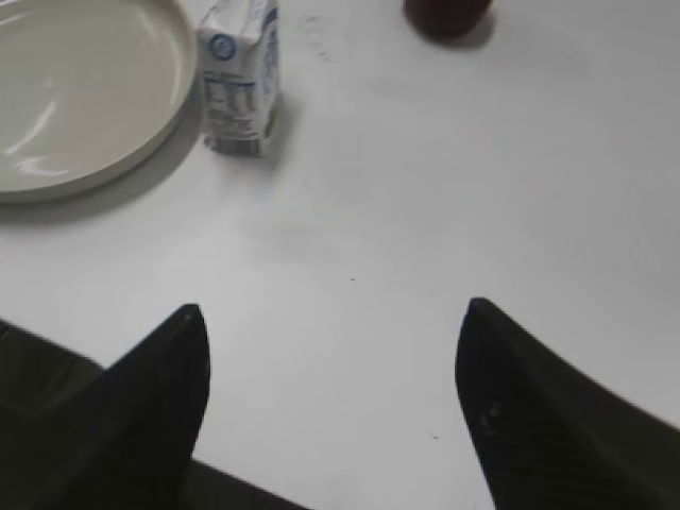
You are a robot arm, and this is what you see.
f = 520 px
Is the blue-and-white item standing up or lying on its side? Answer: It is standing upright.
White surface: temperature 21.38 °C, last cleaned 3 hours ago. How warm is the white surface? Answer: 21.38 °C
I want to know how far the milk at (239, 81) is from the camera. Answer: 0.289m
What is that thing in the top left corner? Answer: It is a pale, round plate or shallow dish.
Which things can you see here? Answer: A pale dish, a small carton, a dark red round object, a white tabletop and black gripper fingers.
